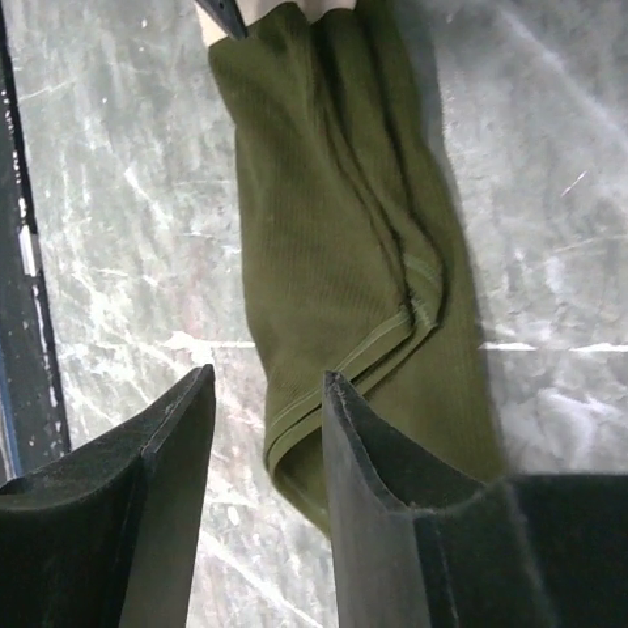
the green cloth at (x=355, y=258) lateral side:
right
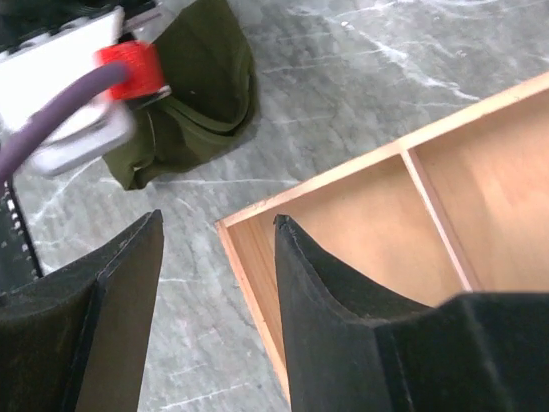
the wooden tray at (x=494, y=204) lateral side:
right
